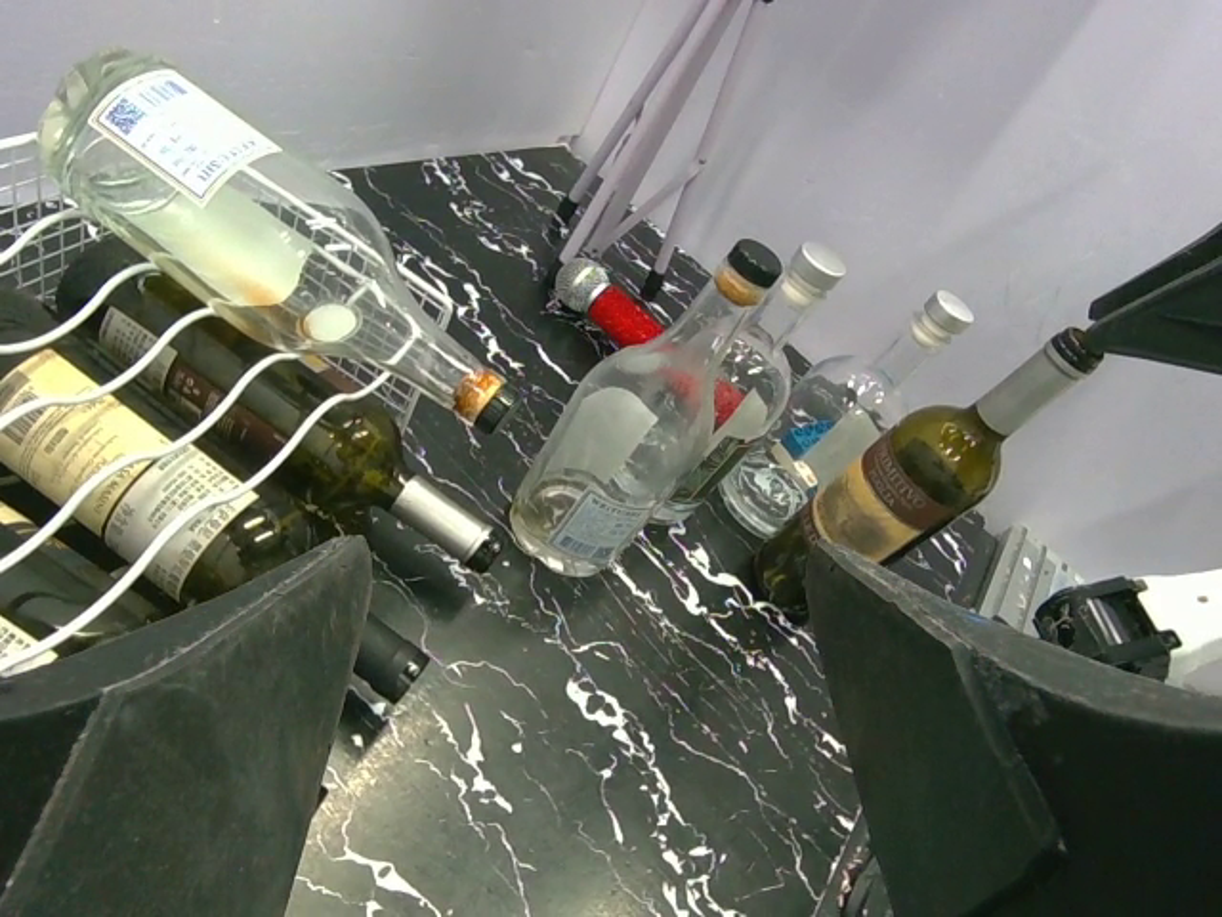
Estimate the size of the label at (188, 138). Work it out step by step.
Real span ≈ 6.6 cm
Endpoints: (119, 88), (235, 172)
Span in pixels = sqrt((235 - 119)^2 + (172 - 88)^2) = 143 px
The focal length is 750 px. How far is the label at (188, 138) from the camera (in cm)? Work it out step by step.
Depth = focal length * real span / span in pixels = 750 * 6.6 / 143 = 34.6 cm
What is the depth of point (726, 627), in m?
0.568
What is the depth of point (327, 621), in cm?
12.6
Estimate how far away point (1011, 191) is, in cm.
73.4
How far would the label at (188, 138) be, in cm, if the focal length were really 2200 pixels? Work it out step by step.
Depth = focal length * real span / span in pixels = 2200 * 6.6 / 143 = 101.5 cm
